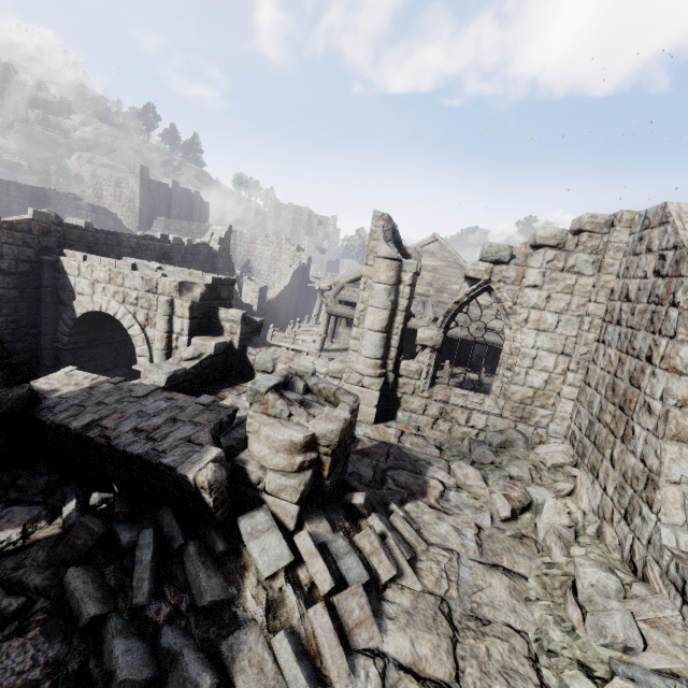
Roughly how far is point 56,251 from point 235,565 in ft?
38.5

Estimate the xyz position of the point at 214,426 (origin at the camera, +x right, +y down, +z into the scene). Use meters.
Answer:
(-1.76, 1.12, 4.66)

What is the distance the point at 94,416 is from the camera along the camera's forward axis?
5027mm

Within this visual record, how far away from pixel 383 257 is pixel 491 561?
6516mm

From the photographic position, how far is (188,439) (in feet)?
14.4

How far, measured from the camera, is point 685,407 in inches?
201

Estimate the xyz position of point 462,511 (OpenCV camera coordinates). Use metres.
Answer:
(2.14, 3.01, 6.19)

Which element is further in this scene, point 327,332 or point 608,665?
point 327,332

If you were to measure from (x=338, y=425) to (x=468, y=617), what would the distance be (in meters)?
2.78

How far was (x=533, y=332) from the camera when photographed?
839 cm

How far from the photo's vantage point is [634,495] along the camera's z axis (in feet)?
17.4

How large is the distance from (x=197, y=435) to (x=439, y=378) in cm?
1222

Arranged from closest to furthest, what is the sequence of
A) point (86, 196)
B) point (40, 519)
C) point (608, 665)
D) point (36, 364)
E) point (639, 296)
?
point (608, 665)
point (40, 519)
point (639, 296)
point (36, 364)
point (86, 196)

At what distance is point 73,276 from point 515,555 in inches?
527

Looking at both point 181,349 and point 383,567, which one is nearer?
point 383,567

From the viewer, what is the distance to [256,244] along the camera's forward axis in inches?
1377

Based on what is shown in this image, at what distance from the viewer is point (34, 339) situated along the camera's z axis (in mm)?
11117

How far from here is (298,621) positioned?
140 inches

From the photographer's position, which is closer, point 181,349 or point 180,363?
point 180,363

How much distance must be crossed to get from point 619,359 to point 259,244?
109 ft

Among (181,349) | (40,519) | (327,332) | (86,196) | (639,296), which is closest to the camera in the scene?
(40,519)

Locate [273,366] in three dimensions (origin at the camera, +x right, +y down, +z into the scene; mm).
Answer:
(-2140, 670, 10453)

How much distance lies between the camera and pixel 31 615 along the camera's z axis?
340cm
